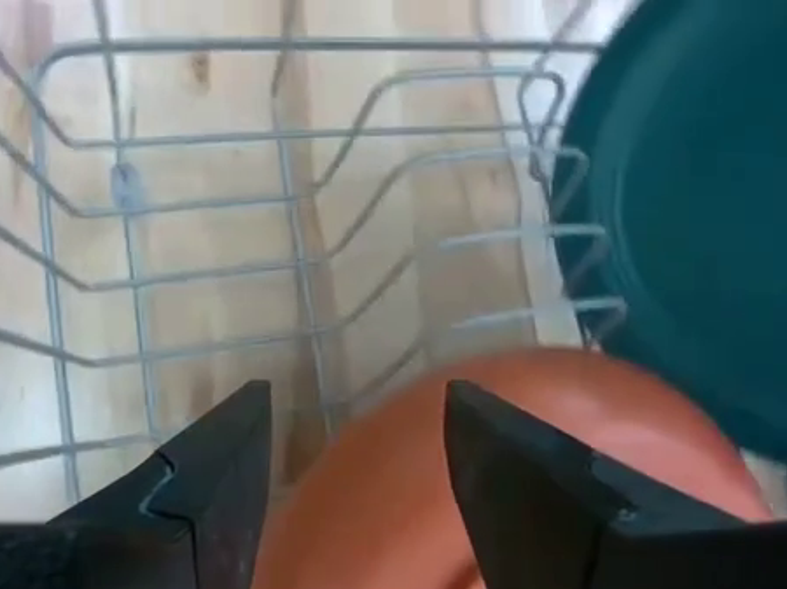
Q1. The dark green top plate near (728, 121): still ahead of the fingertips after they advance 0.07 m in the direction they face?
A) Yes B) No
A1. A

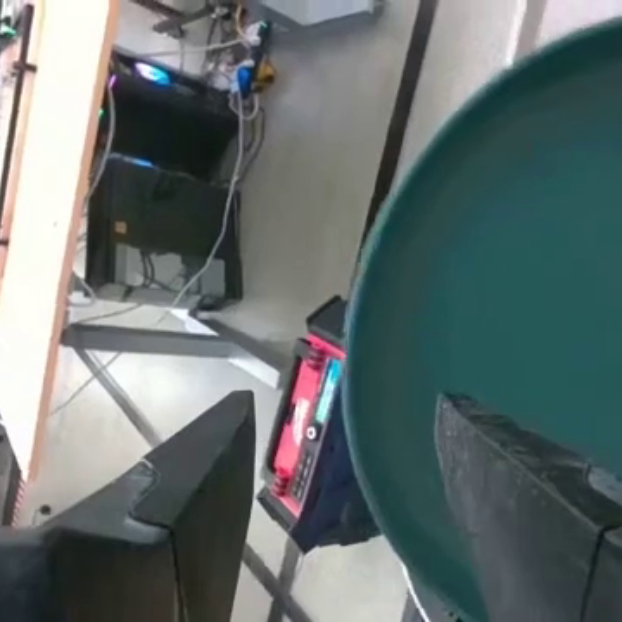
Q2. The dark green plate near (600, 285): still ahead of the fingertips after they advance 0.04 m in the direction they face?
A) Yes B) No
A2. A

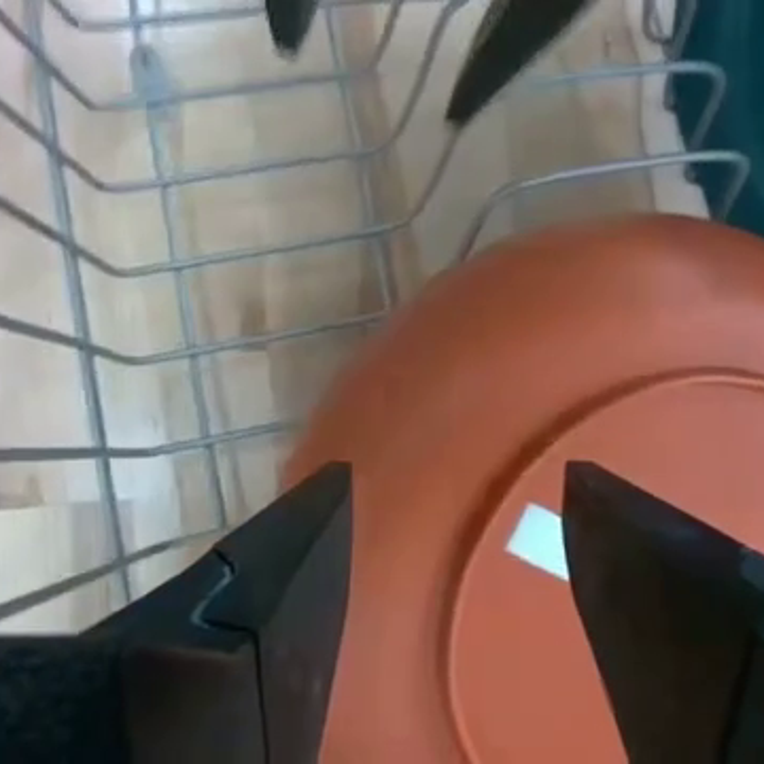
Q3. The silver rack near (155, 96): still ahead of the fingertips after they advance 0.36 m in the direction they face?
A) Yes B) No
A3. B

